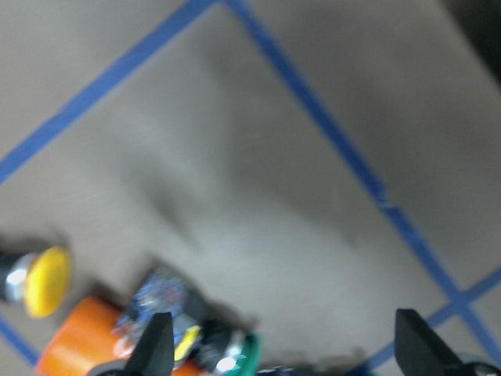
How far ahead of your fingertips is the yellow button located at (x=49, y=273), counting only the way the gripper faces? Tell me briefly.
4.1 centimetres.
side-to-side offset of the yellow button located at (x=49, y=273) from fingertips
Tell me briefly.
12.6 centimetres to the left, roughly.
